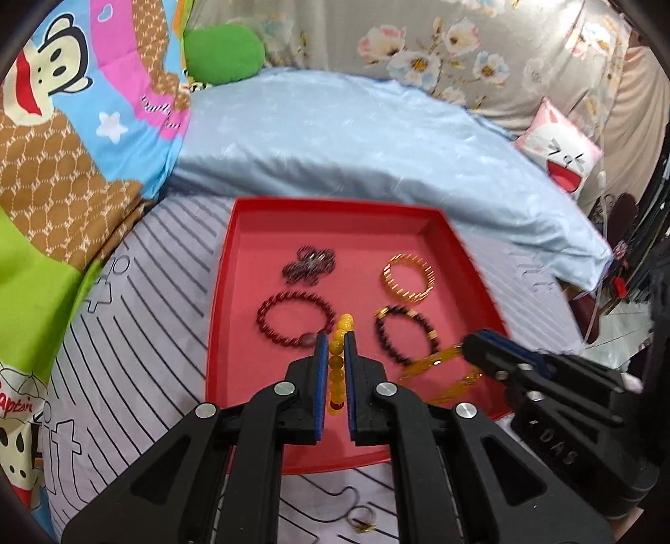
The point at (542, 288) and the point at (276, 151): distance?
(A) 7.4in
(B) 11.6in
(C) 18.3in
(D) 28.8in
C

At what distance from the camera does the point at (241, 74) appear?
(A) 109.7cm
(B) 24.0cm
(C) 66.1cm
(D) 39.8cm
C

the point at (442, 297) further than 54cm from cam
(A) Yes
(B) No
B

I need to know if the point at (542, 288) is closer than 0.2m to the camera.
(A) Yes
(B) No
B

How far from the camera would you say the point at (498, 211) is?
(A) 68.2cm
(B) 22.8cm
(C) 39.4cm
C

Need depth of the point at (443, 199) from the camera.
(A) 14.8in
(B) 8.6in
A

